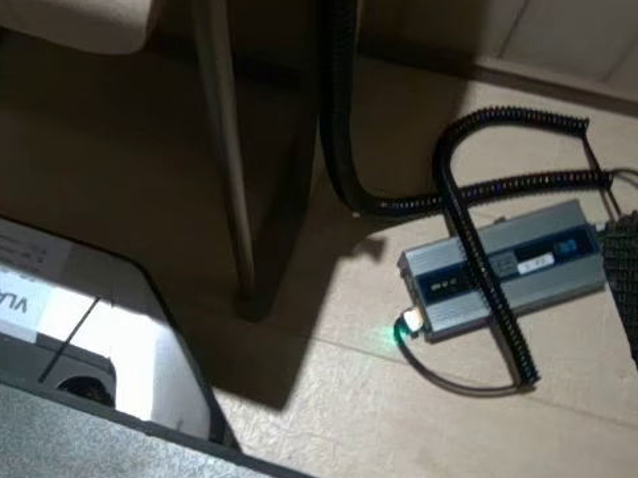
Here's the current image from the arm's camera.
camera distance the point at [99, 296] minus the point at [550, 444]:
-8.0 in.
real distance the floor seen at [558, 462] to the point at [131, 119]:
26.5 in.
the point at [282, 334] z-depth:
40.9 in.
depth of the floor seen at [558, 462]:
38.9 in.
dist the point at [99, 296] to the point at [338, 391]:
13.7 in.
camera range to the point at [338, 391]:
40.0 in.
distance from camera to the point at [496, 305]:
39.5 in.
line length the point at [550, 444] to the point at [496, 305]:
6.6 in.
